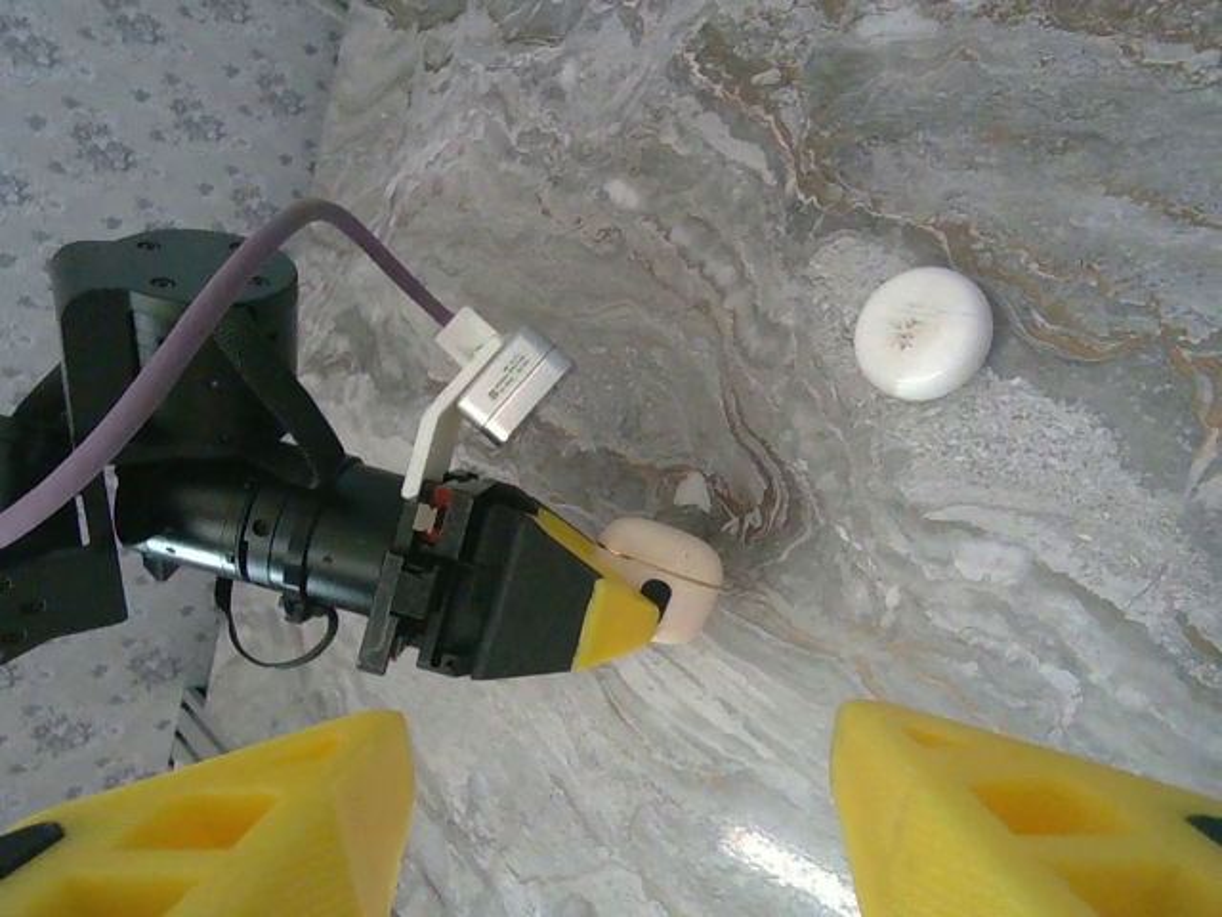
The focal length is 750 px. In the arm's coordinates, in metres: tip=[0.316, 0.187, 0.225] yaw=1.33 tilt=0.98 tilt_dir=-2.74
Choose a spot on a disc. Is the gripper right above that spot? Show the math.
Disc: pixel (923, 333)
Where the gripper would land: (1048, 692)
Offset right in the picture ≈ -0.017 m
Offset up in the picture ≈ 0.124 m
Picture right, in the arm's axes = (cos(yaw), sin(yaw)) = (cos(1.33), sin(1.33)) = (0.238, 0.971)
Picture up, in the arm's axes = (-sin(yaw), cos(yaw)) = (-0.971, 0.238)
Move = offset right · picture right + offset up · picture up = -0.017 · (0.238, 0.971) + 0.124 · (-0.971, 0.238) = (-0.124, 0.013) m
New position = tip + move = (0.316, 0.187) + (-0.124, 0.013) = (0.192, 0.200) m
Distance to move = √((-0.124)² + 0.013²) = 0.125 m
Lined up (within 0.02 m)? 0.125 ≥ 0.02, so no
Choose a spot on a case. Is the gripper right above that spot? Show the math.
Case: pixel (678, 568)
Where the gripper would land: (1048, 692)
Offset right in the picture ≈ -0.109 m
Offset up in the picture ≈ 0.045 m
Picture right, in the arm's axes = (cos(yaw), sin(yaw)) = (cos(1.33), sin(1.33)) = (0.238, 0.971)
Picture up, in the arm's axes = (-sin(yaw), cos(yaw)) = (-0.971, 0.238)
Move = offset right · picture right + offset up · picture up = -0.109 · (0.238, 0.971) + 0.045 · (-0.971, 0.238) = (-0.070, -0.095) m
New position = tip + move = (0.316, 0.187) + (-0.070, -0.095) = (0.246, 0.092) m
Distance to move = √((-0.070)² + (-0.095)²) = 0.118 m
Lined up (within 0.02 m)? 0.118 ≥ 0.02, so no
